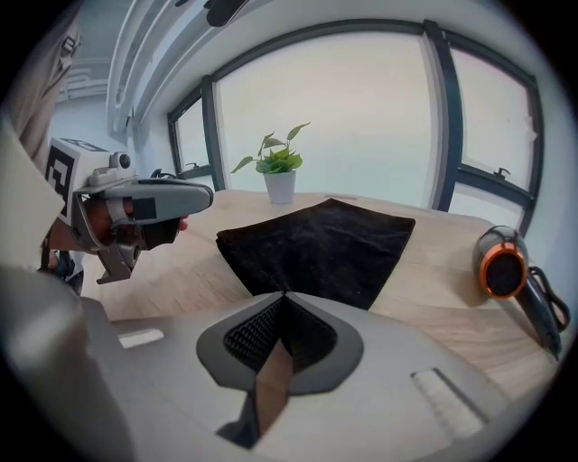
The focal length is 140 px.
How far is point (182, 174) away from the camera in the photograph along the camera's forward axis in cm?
142.4

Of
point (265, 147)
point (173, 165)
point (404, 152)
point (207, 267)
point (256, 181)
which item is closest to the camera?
point (207, 267)

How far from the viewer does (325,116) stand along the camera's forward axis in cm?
64.0

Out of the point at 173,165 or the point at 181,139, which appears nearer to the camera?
the point at 181,139

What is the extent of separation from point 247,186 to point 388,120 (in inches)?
43.09

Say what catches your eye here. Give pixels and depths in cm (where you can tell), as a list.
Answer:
- potted plant [276,171]: 36.8 cm
- bag [321,243]
- hair dryer [501,266]

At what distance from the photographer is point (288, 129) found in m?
0.767

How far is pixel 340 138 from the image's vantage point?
664 millimetres

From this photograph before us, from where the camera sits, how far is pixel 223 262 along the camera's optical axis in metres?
0.196

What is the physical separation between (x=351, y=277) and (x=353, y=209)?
0.214 m

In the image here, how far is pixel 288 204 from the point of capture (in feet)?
1.415

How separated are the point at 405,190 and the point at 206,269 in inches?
36.99

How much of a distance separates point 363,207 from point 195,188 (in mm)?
413

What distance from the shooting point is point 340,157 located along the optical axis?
2.342 ft

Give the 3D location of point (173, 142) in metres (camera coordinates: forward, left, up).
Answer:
(1.265, 1.453, 1.100)

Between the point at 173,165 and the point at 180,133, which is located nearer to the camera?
the point at 180,133

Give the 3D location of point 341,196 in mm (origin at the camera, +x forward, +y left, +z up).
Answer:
(488, -204, 120)

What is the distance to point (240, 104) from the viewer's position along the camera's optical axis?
31.62 inches
